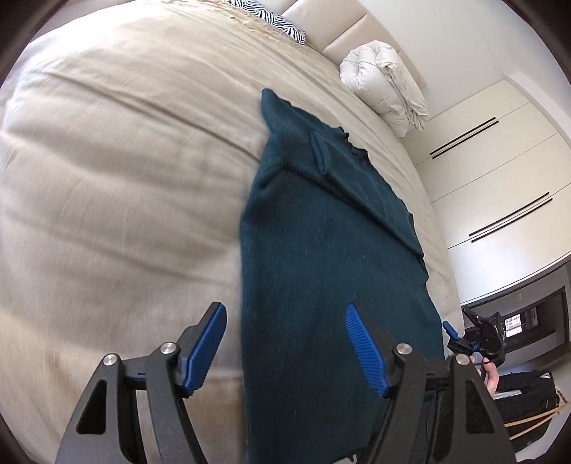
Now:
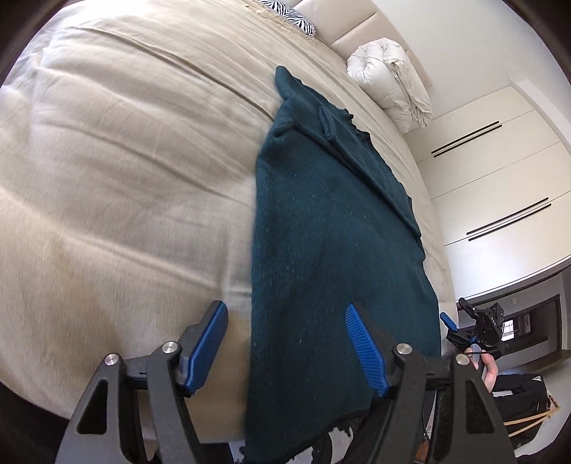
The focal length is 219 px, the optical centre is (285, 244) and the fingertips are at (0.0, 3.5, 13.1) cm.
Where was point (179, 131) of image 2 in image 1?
[148, 210]
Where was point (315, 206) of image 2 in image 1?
[308, 266]
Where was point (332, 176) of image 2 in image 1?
[327, 218]
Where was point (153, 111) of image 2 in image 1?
[117, 188]
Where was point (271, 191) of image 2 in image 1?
[258, 263]
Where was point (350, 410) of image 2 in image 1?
[351, 447]
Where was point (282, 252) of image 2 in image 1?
[272, 333]
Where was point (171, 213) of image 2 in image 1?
[152, 315]
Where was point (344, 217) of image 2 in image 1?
[341, 267]
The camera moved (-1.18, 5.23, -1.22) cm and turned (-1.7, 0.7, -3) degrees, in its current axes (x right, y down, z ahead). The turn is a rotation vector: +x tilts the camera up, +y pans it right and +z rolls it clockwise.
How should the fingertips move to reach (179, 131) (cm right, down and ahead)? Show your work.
Same point in image 1: (148, 210)
Lens distortion: too large to triangulate
Estimated depth ≈ 13.2 cm
Right of the camera ≈ -7.8 cm
Down from the camera ≈ -8.4 cm
From the fingertips = (right, down, depth) - fingertips = (-7.8, -8.4, 13.2) - (0.0, 3.5, 13.1) = (-7.8, -11.9, 0.1) cm
Between the fingers? no
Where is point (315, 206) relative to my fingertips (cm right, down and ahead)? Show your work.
Same point in image 1: (308, 266)
Lens distortion: small
Corrected for the turn = (308, 266) rotated by (1.7, -0.7, 3) degrees = (304, 261)
Shift in y = 261 - 206 = 55 px
Pixels from centre = 261 - 244 = 17 px
Depth = (focal length * move down - pixels from centre * move ahead) / shift = (219 * 5.23 - 17 * (-1.22)) / 55 = (1145.37 - (-20.74)) / 55 = 1166.11 / 55 = 21.2 cm
Right of the camera = (x - centre x) * depth / focal length = (315 - 285) * 21.2 / 219 = 2.9 cm
Down from the camera = (y - centre y) * depth / focal length = (206 - 244) * 21.2 / 219 = -3.7 cm
From the fingertips = (right, down, depth) - fingertips = (2.9, -3.7, 21.2) - (0.0, 3.5, 13.1) = (2.9, -7.2, 8.1) cm
Between the fingers? no
